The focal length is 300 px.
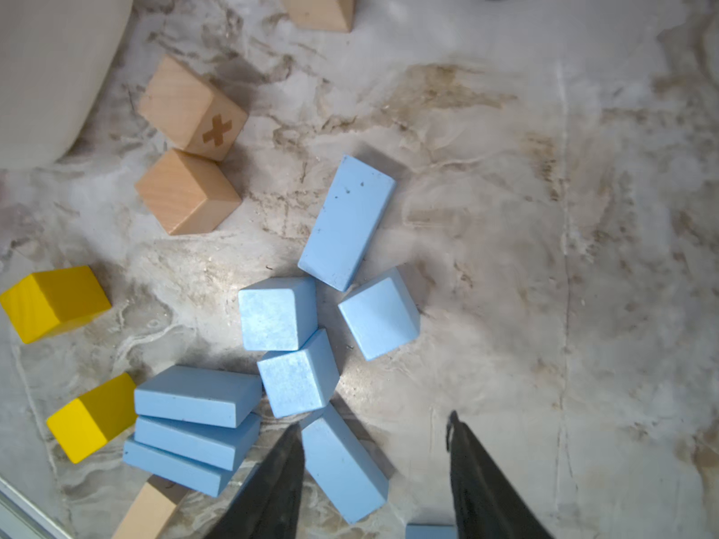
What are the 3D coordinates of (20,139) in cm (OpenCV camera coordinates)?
(-16.7, -6.0, 16.0)

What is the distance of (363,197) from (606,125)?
0.405 feet

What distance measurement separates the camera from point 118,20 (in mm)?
165

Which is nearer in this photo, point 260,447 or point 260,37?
point 260,37

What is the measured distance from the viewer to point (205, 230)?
179 mm

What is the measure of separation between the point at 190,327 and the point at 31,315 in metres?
0.078

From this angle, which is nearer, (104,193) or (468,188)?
(468,188)

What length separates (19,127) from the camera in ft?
0.507

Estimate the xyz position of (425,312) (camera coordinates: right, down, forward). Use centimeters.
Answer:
(3.8, 2.3, 16.9)

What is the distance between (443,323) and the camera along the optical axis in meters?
0.168

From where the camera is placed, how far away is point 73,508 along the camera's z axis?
0.237 metres

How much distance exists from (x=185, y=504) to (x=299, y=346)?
0.524 ft

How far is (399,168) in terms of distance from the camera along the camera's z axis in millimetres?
161

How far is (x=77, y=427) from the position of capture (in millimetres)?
184

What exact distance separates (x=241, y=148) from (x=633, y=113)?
0.662 ft

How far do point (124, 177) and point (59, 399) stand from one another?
6.13 inches

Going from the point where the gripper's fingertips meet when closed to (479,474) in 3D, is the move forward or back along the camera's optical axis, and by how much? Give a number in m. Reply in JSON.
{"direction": "back", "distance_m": 0.025}

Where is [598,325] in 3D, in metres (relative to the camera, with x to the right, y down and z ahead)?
(0.128, 0.028, 0.153)

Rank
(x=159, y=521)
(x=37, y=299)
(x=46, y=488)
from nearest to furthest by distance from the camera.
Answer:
(x=37, y=299) < (x=159, y=521) < (x=46, y=488)

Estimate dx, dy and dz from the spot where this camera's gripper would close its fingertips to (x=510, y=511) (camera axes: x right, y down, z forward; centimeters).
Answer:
(2.4, -0.4, -3.5)

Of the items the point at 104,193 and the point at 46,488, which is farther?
the point at 46,488

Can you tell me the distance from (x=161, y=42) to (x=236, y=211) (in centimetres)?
9.4

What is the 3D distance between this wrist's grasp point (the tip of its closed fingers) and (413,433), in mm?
99

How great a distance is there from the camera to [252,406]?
0.184 meters

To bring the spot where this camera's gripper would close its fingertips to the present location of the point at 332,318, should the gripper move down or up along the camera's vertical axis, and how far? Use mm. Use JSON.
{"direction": "up", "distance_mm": 23}

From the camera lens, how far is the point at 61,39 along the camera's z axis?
14.5 centimetres

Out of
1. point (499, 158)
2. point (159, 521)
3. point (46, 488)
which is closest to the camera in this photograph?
point (499, 158)
